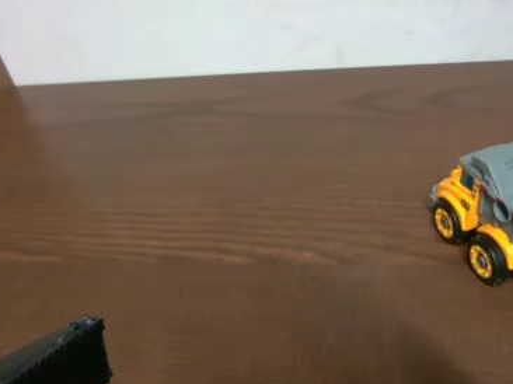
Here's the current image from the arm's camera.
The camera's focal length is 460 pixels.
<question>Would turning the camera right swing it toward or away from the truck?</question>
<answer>toward</answer>
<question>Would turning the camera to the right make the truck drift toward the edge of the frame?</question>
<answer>no</answer>
